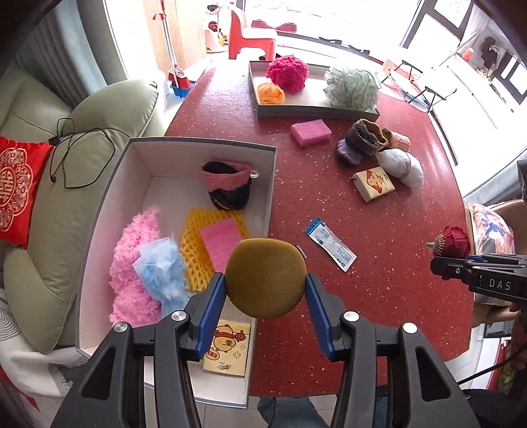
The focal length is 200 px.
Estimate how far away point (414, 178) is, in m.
0.312
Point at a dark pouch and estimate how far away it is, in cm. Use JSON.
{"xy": [227, 187], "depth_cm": 25.2}
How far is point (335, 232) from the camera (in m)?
0.302
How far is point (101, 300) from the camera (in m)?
0.184
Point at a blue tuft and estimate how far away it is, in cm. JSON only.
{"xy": [161, 267], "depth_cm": 16.8}
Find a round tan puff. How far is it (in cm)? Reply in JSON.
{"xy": [265, 277], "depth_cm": 11.3}
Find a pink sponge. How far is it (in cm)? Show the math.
Pixel: (218, 240)
Endpoints: (207, 251), (242, 238)
Size in pixels = sqrt((242 - 207)^2 + (251 - 238)^2) = 37 px
Actual size: about 4.5 cm
Depth = focal length * actual size / size in pixels = 200 * 4.5 / 37 = 24.3 cm
